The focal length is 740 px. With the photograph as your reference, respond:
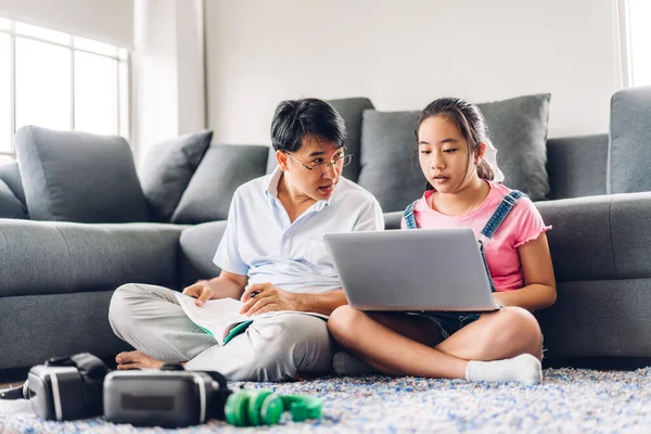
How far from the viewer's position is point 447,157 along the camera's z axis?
1.82m

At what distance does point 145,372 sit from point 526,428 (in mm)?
605

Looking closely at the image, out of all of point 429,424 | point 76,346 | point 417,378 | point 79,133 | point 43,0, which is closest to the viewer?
point 429,424

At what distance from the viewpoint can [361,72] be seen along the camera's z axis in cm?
346

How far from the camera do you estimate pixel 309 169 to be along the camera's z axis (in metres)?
1.88

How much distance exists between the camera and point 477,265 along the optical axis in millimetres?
1454

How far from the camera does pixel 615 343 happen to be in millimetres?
1868

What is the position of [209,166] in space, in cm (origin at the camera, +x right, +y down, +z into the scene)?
(-50, -22, 320)

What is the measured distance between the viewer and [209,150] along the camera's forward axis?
130 inches

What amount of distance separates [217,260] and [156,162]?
134 centimetres

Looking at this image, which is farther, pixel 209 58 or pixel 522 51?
pixel 209 58

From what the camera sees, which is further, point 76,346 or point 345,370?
point 76,346

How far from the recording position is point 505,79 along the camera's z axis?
3.10m

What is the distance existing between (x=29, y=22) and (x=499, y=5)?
83.4 inches

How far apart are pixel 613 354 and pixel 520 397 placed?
658 millimetres

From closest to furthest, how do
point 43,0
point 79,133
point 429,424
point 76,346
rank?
point 429,424, point 76,346, point 79,133, point 43,0

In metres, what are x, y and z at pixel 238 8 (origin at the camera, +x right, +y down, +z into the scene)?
(-0.45, -1.09, 3.85)

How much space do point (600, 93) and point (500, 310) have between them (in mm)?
1640

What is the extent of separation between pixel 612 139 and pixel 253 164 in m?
1.44

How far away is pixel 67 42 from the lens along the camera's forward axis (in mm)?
3736

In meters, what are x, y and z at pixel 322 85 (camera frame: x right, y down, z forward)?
(-0.01, -0.63, 3.56)

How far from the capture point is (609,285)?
6.23 feet

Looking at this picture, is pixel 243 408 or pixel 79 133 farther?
pixel 79 133
